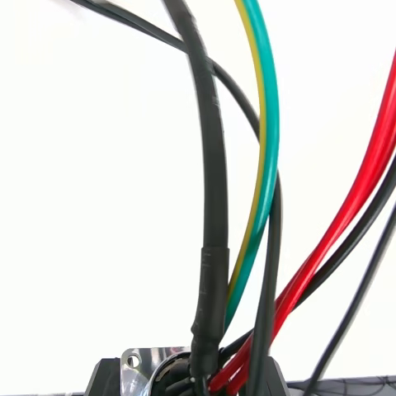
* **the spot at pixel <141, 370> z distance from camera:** 9.2 cm
